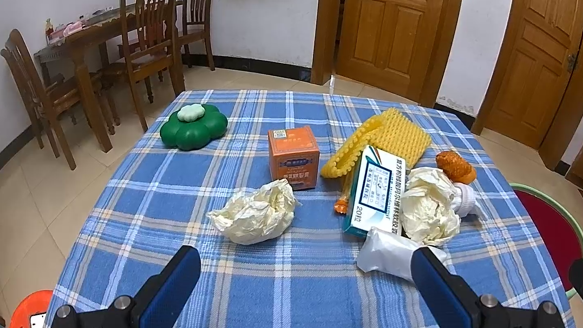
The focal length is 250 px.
(1) Measuring sideways from the glossy green flower-shaped box at (x=184, y=135), which edge of the frame, left or right, could a ruler reach only in the longest distance?
Solution: Right.
(2) Where should a robot be, left or right of the glossy green flower-shaped box at (x=184, y=135), to pull it away from the side edge of the picture it's nearest?
Solution: Right.
